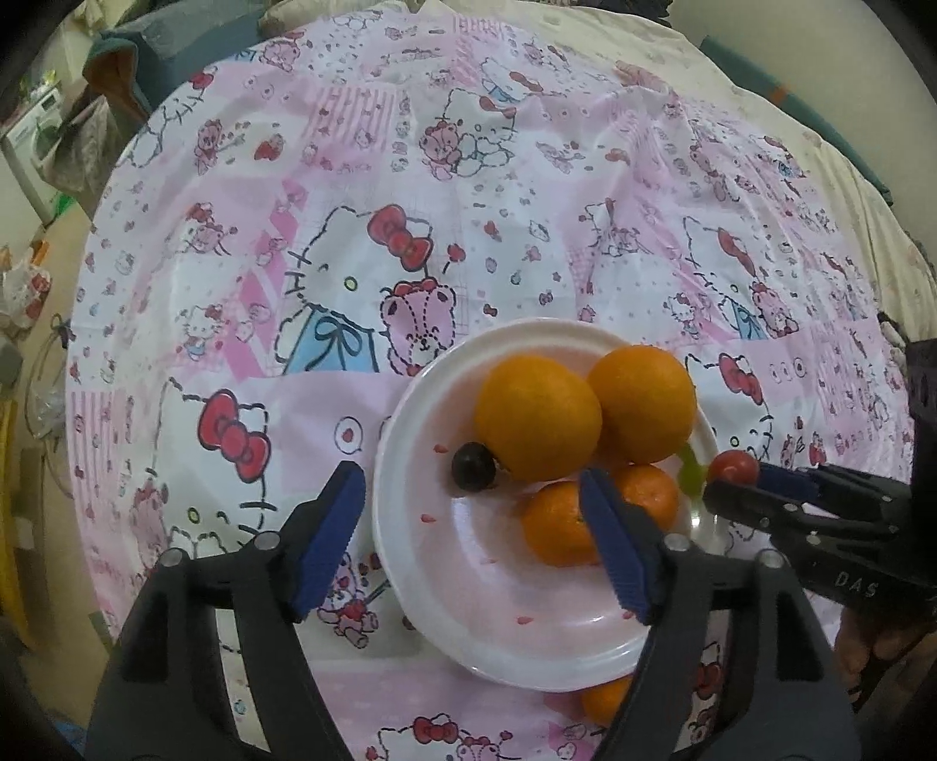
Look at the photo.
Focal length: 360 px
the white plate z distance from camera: 15 centimetres.
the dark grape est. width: 2 centimetres.
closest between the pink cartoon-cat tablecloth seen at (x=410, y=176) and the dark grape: The dark grape.
